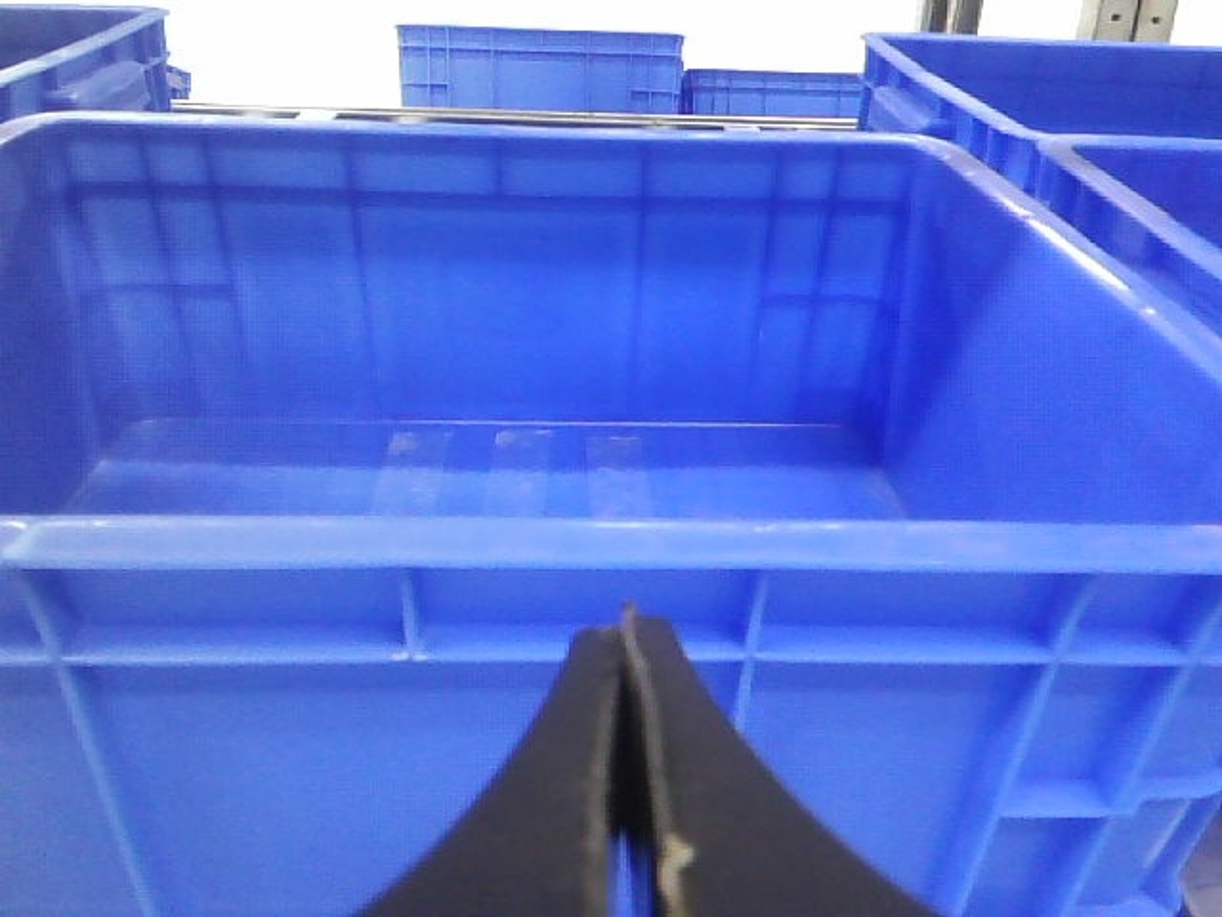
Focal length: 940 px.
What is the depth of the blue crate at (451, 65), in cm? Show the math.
Physical size ~ 40.8 cm
Edges: (402, 65), (681, 74)
Apparent size = sqrt((681 - 402)**2 + (74 - 65)**2) = 279 px
Distance from the camera = focal length * physical size / apparent size = 940 * 40.8 / 279 = 137.5 cm
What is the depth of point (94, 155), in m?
0.432
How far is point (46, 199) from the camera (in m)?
0.422
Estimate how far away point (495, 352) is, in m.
0.491
